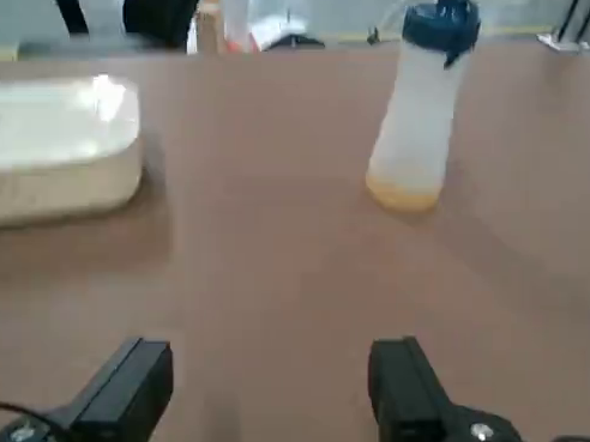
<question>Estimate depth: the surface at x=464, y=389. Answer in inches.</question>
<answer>10.9 inches or so.</answer>
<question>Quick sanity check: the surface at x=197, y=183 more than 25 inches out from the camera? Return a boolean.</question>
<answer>false</answer>
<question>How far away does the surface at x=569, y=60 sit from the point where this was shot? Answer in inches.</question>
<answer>The camera is 27.6 inches from the surface at x=569, y=60.</answer>
